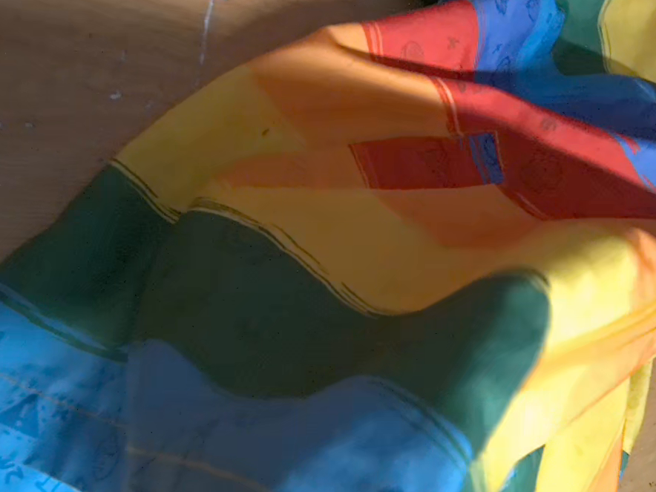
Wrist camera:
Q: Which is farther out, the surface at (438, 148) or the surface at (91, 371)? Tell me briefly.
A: The surface at (438, 148), it's more distant.
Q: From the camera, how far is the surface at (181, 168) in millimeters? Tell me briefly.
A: It's roughly 180 millimeters from the lens.
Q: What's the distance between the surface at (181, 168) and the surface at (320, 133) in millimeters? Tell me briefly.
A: Somewhere around 52 millimeters.
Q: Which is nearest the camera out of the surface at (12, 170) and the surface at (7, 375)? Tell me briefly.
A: The surface at (7, 375) is closer to the camera.
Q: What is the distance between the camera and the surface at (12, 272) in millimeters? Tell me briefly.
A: Around 164 millimeters.
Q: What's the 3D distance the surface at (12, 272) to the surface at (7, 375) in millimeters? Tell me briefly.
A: Approximately 32 millimeters.
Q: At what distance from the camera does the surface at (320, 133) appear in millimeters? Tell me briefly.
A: About 193 millimeters.
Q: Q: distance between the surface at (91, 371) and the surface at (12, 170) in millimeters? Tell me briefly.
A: Roughly 71 millimeters in a straight line.
